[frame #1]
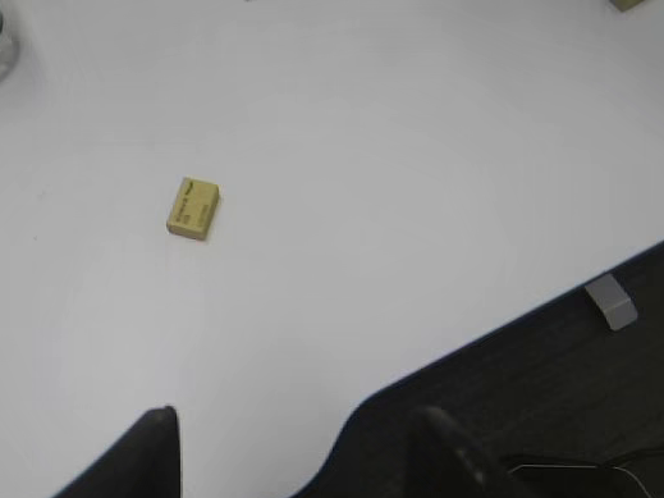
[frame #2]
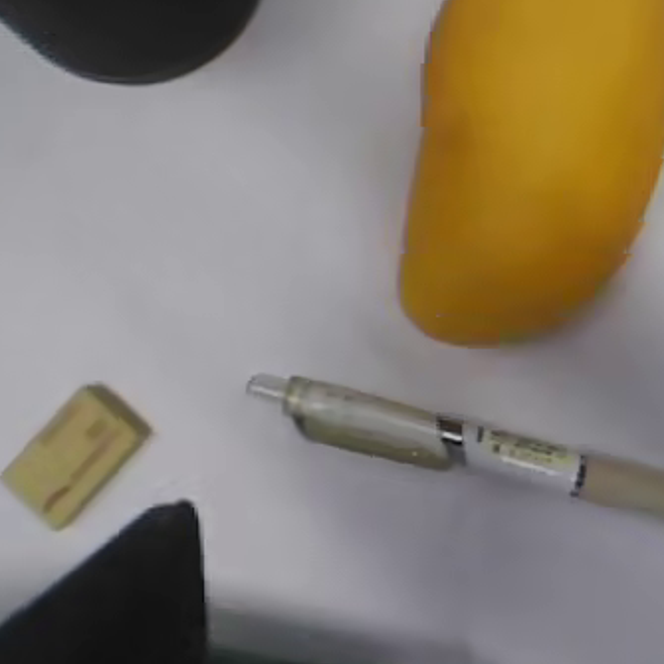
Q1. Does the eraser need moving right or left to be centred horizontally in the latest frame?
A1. right

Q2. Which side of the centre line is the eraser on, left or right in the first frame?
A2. left

